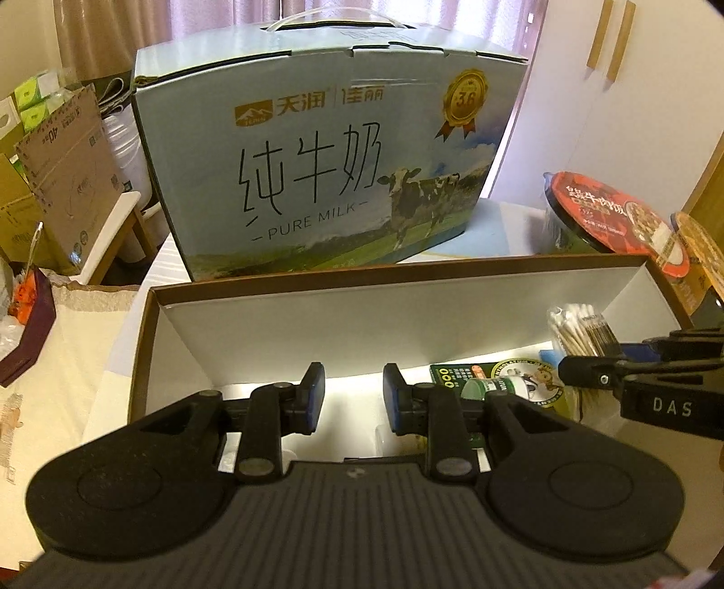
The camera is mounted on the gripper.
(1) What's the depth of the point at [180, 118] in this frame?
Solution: The point at [180, 118] sits about 11.8 centimeters away.
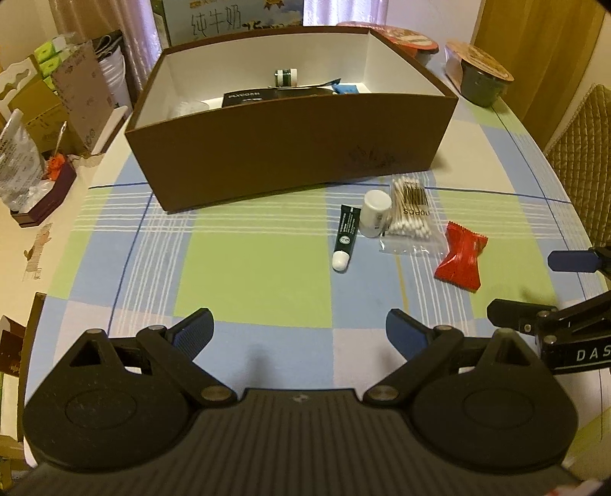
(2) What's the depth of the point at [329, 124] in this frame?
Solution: The point at [329, 124] sits about 25.2 centimeters away.
